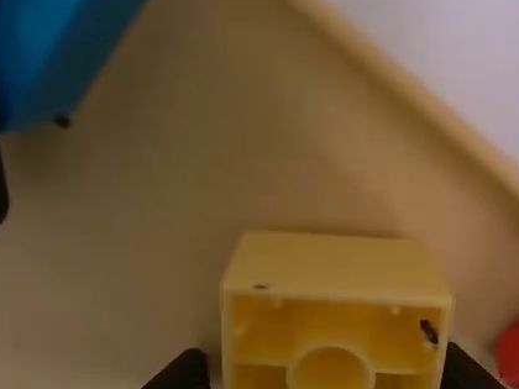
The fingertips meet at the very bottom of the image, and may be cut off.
In the wrist camera view, aligning the jaws with the yellow block at <333, 266> takes a move of 0 centimetres right and 3 centimetres up.
